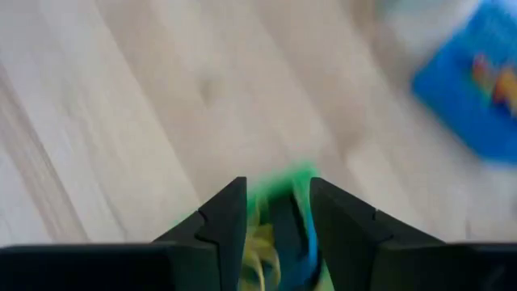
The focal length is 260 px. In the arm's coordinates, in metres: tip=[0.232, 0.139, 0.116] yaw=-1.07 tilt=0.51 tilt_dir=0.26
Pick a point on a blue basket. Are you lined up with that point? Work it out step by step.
Blue basket: pixel (446, 89)
Going straight down, the gripper lands at: (249, 184)
Error right in the picture ≈ 0.191 m
Error up in the picture ≈ 0.093 m
Picture right, in the arm's axes = (cos(yaw), sin(yaw)) = (cos(-1.07), sin(-1.07)) = (0.480, -0.877)
Picture up, in the arm's axes = (-sin(yaw), cos(yaw)) = (0.877, 0.480)
Move = error right × picture right + error up × picture up = 0.191 × (0.480, -0.877) + 0.093 × (0.877, 0.480) = (0.173, -0.123) m
Target = tip + move = (0.232, 0.139) + (0.173, -0.123) = (0.405, 0.016) m
Length of the move = √(0.173² + (-0.123)²) = 0.212 m
Lined up (within 0.02 m)? 0.212 ≥ 0.02, so no
